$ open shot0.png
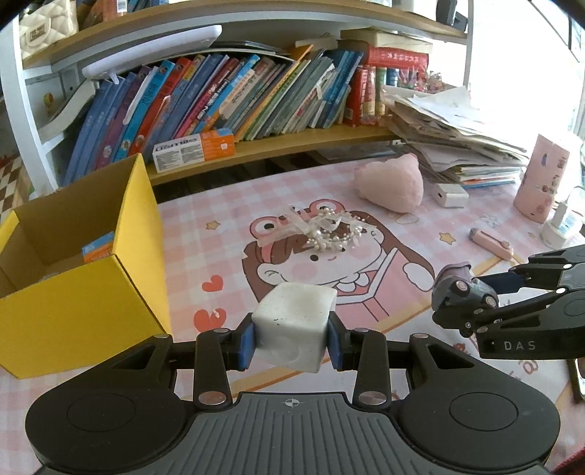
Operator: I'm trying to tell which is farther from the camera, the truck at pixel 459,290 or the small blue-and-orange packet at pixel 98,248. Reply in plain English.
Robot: The small blue-and-orange packet is the more distant one.
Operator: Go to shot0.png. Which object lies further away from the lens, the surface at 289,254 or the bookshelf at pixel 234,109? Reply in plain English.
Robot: The more distant is the bookshelf at pixel 234,109.
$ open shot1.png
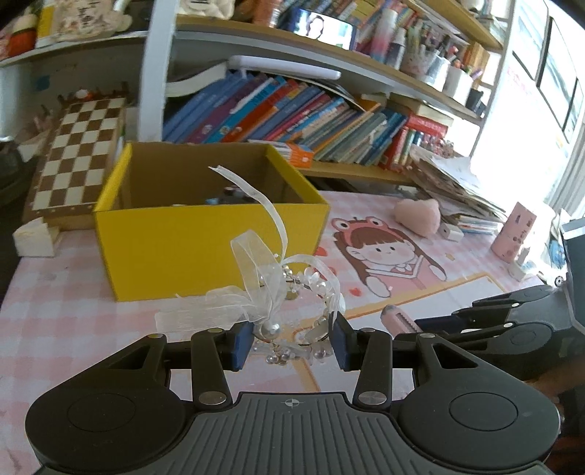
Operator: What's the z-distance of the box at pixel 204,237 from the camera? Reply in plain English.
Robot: I'd say 10.0 inches.
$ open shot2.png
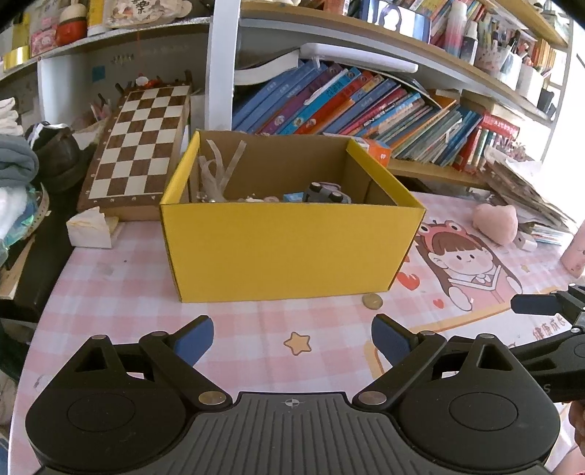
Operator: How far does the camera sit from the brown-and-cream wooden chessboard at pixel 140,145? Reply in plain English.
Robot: Approximately 14.0 inches.
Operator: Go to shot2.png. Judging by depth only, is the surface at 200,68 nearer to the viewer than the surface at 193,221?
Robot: no
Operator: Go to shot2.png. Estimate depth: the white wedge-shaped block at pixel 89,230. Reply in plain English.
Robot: It's roughly 11.4 inches from the lens.
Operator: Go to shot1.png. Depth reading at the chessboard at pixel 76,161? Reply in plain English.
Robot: 12.6 inches.
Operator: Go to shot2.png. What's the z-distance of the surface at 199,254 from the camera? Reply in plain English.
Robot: I'd estimate 9.0 inches.
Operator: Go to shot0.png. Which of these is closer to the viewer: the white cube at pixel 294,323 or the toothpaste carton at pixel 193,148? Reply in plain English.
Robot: The white cube is nearer.
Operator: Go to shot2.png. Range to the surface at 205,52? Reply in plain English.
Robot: That's 21.1 inches.
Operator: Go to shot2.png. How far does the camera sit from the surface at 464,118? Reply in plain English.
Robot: Roughly 22.3 inches from the viewpoint.
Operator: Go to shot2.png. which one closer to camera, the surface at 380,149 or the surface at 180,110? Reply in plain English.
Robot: It's the surface at 180,110.
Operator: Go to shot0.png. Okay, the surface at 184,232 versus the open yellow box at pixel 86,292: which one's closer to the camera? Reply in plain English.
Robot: The closer one is the open yellow box at pixel 86,292.
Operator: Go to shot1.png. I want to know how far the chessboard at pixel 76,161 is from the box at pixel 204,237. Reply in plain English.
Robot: Close to 12.0 inches.
